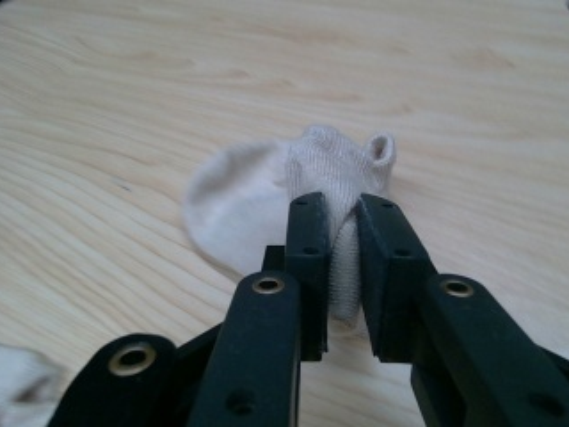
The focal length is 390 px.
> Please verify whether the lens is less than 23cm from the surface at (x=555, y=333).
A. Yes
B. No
A
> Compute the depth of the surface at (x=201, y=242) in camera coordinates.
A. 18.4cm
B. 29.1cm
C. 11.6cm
A
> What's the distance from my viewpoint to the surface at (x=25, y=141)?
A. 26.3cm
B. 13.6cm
A
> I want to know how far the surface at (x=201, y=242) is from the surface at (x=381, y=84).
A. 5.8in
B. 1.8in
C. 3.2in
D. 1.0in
A
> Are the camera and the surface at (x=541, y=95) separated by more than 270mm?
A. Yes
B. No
B
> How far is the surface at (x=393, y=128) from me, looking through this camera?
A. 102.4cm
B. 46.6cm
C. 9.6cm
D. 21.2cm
D
